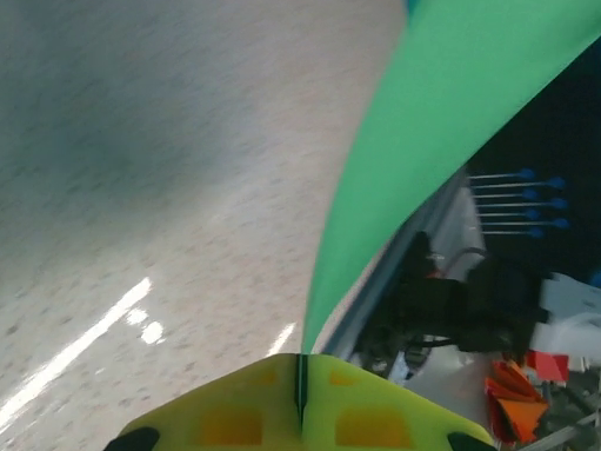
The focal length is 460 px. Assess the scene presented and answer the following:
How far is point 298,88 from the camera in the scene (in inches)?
15.03

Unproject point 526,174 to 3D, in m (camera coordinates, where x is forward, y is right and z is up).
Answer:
(0.696, 0.345, 0.077)

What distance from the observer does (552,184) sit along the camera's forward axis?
686mm

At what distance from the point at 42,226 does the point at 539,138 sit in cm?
65.4

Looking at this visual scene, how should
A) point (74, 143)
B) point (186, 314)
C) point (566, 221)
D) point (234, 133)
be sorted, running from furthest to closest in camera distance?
point (566, 221) > point (234, 133) > point (186, 314) > point (74, 143)

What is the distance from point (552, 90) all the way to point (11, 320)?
2.171 ft

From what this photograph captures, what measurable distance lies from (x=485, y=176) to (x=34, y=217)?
66.9cm

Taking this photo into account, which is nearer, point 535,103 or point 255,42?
point 255,42

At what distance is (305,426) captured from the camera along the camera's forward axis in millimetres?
65

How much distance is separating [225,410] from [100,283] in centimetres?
19.7

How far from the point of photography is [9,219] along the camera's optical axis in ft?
0.678

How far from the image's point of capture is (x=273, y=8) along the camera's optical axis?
0.356 m

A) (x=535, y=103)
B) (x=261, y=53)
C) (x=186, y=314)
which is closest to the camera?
(x=186, y=314)

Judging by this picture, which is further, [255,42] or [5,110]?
[255,42]

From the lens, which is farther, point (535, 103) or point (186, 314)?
point (535, 103)

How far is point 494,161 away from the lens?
2.326 feet

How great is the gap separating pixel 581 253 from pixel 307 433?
0.803 metres

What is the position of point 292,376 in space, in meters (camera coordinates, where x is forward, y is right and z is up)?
(0.079, -0.001, -0.026)

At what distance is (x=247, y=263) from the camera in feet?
1.094

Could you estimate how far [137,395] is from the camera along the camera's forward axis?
0.260m

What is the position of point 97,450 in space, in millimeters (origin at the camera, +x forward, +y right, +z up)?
(241, -107, -118)

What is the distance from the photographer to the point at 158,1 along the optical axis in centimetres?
26.9

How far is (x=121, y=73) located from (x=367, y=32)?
12.19 inches
